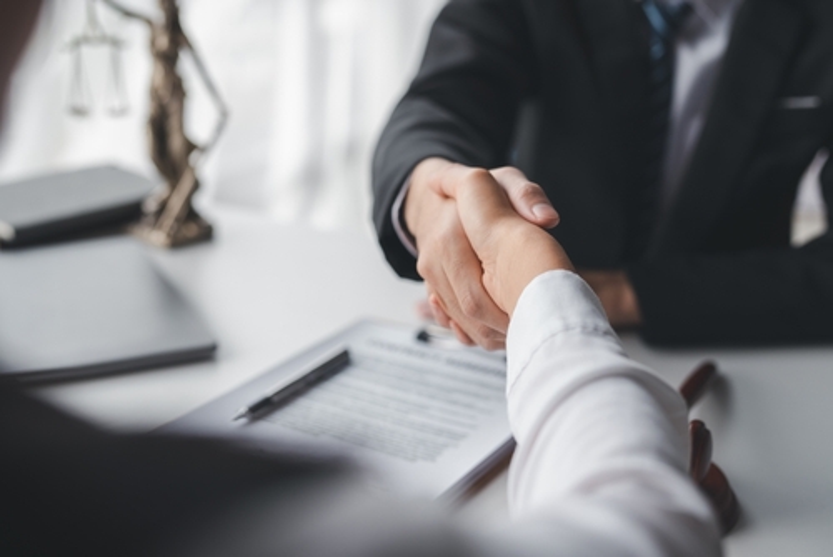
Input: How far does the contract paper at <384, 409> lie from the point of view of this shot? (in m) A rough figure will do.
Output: 0.89
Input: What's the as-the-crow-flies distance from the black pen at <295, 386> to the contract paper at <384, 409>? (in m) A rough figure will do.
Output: 0.07
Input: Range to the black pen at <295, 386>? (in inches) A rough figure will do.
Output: 36
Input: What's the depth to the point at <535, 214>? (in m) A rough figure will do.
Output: 0.84
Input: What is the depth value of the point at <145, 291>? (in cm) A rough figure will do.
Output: 107
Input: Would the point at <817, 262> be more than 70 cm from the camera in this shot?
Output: Yes
